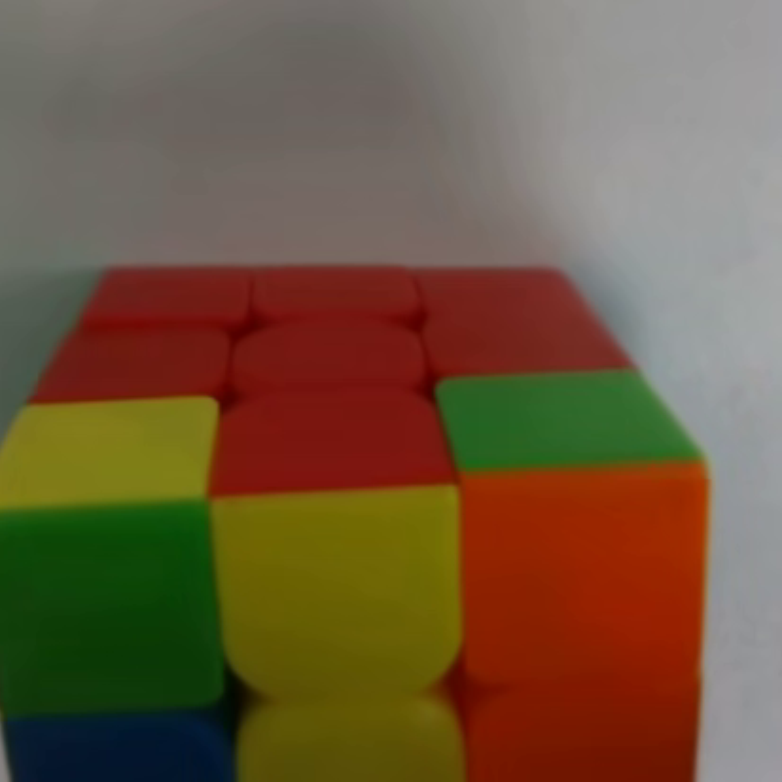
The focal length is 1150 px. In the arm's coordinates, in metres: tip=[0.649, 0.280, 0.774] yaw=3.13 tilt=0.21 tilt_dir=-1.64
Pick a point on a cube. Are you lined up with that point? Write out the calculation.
Cube: pixel (88, 502)
Spot straight below the gripper: (325, 598)
Error right in the picture ≈ -0.018 m
Error up in the picture ≈ 0.024 m
Picture right, in the arm's axes = (cos(yaw), sin(yaw)) = (cos(3.13), sin(3.13)) = (-1.000, 0.012)
Picture up, in the arm's axes = (-sin(yaw), cos(yaw)) = (-0.012, -1.000)
Move = error right × picture right + error up × picture up = -0.018 × (-1.000, 0.012) + 0.024 × (-0.012, -1.000) = (0.018, -0.024) m
New position = tip + move = (0.649, 0.280) + (0.018, -0.024) = (0.667, 0.256) m
Distance to move = √(0.018² + (-0.024)²) = 0.030 m
Lined up (within 0.02 m)? 0.030 ≥ 0.02, so no
